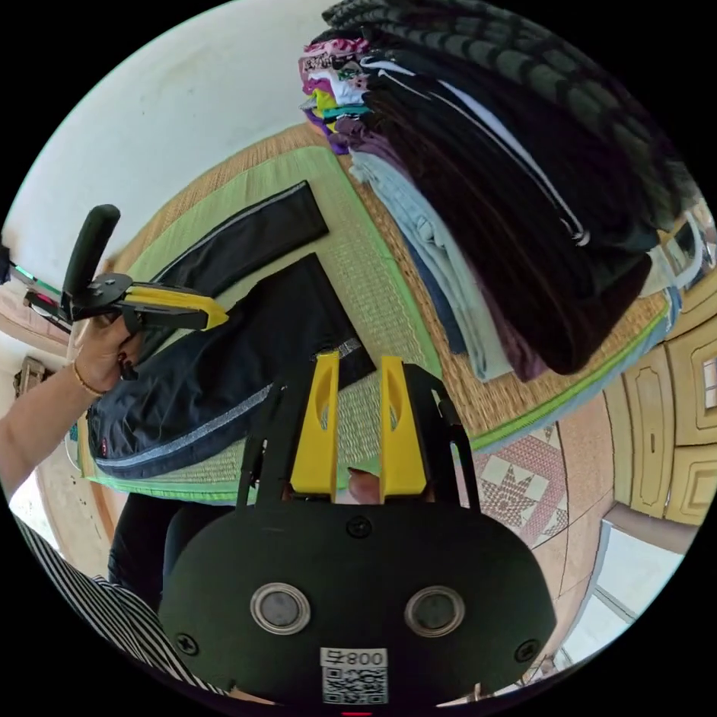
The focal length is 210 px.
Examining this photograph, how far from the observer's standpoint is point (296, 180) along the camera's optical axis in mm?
355

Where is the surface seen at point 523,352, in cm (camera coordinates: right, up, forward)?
(14.6, 0.7, 15.6)

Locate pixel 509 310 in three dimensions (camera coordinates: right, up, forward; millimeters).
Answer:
(129, 42, 154)

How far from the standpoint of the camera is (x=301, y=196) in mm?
333

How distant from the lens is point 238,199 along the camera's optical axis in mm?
384

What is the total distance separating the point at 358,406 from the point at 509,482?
0.86 meters

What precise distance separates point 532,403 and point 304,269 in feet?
1.10

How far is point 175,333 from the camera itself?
317mm

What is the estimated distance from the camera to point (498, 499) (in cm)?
63.8

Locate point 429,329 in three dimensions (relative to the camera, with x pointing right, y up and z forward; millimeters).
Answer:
(81, 34, 235)

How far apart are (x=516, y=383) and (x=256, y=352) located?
31.7cm

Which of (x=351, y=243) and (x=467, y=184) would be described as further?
(x=351, y=243)

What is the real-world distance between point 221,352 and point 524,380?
364 millimetres

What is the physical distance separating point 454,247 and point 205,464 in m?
0.41

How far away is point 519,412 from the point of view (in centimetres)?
19.0

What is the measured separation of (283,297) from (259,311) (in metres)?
0.04

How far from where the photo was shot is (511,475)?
650 mm

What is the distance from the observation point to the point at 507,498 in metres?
0.63

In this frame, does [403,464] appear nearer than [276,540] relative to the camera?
No

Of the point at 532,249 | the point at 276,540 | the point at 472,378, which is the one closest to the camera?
the point at 276,540

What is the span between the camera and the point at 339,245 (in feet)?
0.94

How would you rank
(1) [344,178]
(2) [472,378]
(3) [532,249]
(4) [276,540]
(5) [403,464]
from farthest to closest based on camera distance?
(1) [344,178]
(2) [472,378]
(3) [532,249]
(5) [403,464]
(4) [276,540]
